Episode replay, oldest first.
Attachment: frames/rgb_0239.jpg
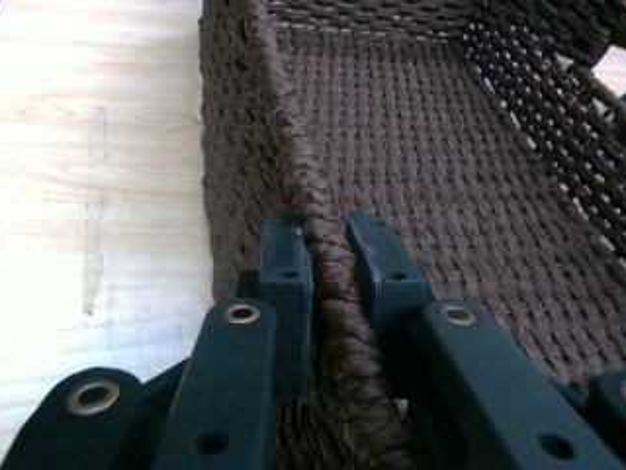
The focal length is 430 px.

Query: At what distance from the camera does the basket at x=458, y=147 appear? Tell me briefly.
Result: I'd say 12.4 inches.
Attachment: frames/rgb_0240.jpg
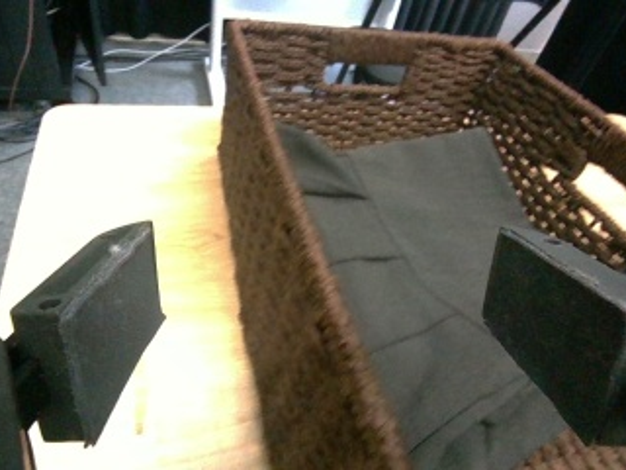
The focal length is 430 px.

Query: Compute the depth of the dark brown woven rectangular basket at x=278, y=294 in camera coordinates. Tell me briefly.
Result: Roughly 8.0 inches from the viewpoint.
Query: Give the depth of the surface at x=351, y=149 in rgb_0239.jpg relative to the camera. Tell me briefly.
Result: I'd say 11.3 inches.
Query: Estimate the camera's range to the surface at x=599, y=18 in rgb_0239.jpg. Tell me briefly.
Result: It's 11.5 inches away.
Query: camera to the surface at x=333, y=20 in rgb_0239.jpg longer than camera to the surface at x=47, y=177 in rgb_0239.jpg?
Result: Yep
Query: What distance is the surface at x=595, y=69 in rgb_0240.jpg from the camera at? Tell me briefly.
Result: Estimated at 55.3 inches.
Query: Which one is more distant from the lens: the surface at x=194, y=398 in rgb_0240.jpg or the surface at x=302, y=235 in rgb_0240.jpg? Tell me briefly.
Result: The farther one is the surface at x=194, y=398 in rgb_0240.jpg.
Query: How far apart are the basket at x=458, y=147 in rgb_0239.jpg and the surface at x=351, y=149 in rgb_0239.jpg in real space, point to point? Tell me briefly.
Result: About 3.3 inches.
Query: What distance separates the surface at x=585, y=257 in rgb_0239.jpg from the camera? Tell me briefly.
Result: Depth: 10.8 inches.
